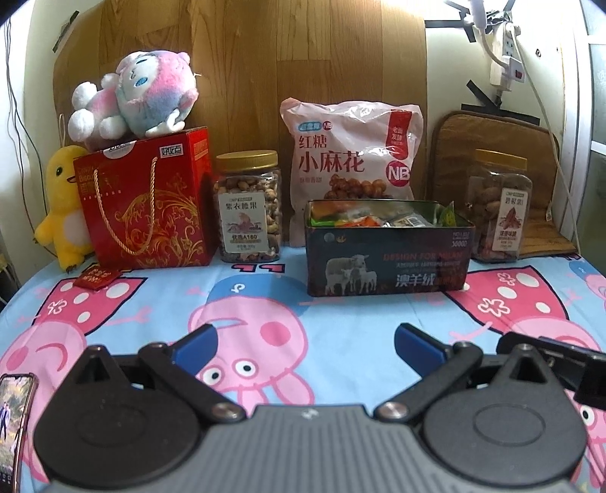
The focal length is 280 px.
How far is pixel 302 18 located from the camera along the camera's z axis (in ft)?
1.093

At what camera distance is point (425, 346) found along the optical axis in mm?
106

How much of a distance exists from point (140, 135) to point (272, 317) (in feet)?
1.021

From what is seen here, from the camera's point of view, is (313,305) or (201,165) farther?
(201,165)

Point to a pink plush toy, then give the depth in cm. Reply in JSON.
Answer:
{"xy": [140, 101], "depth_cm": 28.4}

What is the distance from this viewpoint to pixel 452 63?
37.8 cm

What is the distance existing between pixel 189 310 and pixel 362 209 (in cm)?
27.3

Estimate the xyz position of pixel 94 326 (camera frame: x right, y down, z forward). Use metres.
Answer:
(-0.259, 0.079, 0.261)

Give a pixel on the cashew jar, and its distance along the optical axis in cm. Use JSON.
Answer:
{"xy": [248, 207], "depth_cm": 36.6}

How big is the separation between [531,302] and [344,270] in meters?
0.258

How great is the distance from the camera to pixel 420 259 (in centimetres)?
30.4

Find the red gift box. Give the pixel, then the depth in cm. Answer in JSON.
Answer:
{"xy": [148, 205], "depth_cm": 34.3}

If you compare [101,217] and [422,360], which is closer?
[422,360]

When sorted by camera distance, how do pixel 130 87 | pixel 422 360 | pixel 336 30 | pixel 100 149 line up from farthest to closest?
pixel 336 30
pixel 100 149
pixel 130 87
pixel 422 360

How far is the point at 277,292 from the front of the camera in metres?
0.333

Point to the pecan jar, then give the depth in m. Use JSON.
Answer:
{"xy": [498, 207], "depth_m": 0.340}

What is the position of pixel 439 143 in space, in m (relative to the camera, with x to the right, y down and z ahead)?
(0.235, -0.213, 0.441)

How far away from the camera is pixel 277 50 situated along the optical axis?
364 millimetres

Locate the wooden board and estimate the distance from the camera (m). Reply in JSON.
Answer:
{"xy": [242, 76], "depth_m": 0.387}

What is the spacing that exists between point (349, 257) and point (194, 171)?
0.230 meters

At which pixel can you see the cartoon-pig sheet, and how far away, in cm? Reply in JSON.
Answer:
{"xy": [341, 315], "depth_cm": 29.3}

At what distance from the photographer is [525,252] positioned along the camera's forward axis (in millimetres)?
394

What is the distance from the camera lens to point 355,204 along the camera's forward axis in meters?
0.402
